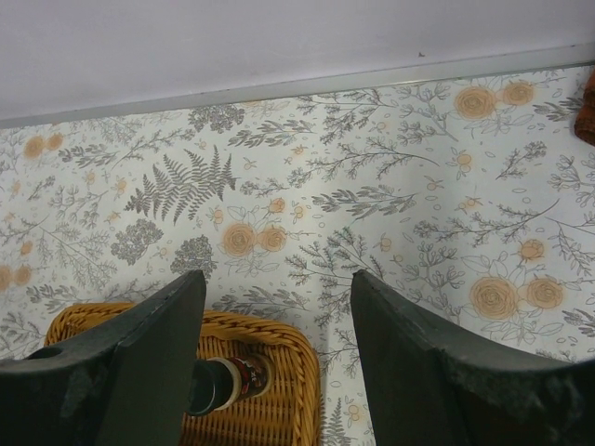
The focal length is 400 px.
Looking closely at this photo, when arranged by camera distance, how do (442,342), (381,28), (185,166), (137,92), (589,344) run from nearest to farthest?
1. (442,342)
2. (589,344)
3. (381,28)
4. (185,166)
5. (137,92)

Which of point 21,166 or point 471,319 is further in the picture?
point 21,166

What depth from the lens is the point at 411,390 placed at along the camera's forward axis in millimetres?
81

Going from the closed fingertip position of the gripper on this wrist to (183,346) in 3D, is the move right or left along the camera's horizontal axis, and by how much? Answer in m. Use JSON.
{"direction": "left", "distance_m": 0.025}

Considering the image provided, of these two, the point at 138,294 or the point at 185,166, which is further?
the point at 185,166

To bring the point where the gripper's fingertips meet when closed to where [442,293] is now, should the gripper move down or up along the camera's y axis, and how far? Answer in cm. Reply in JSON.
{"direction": "down", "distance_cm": 4.6}

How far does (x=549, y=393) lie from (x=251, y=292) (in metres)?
0.40

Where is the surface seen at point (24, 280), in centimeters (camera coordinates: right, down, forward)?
(-36.9, 7.7, 52.1)

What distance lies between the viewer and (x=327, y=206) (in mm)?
437

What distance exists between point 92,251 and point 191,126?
0.21m

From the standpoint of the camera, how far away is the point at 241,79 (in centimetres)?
51.4

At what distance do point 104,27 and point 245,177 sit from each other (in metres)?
0.23

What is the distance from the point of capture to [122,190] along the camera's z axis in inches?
20.53

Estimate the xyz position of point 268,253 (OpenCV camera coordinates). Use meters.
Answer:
(-0.033, 0.033, 0.439)

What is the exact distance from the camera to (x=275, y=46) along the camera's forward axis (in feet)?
1.51

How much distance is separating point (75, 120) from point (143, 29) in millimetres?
228

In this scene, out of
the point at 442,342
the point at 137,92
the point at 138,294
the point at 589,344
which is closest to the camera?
the point at 442,342

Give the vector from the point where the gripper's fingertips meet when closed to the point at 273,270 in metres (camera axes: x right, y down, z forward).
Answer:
(-0.018, 0.031, 0.283)

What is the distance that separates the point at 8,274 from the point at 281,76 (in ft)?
1.50

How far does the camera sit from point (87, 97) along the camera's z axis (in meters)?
0.57

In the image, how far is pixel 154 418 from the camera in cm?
9.0

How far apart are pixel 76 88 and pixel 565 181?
0.61m

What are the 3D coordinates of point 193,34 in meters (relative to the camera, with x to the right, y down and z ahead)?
(-0.117, -0.211, 0.446)

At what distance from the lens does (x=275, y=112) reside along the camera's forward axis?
0.49 m

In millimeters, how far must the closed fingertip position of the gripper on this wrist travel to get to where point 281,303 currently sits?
277

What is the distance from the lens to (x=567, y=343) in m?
0.34

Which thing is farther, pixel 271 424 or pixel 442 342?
pixel 271 424
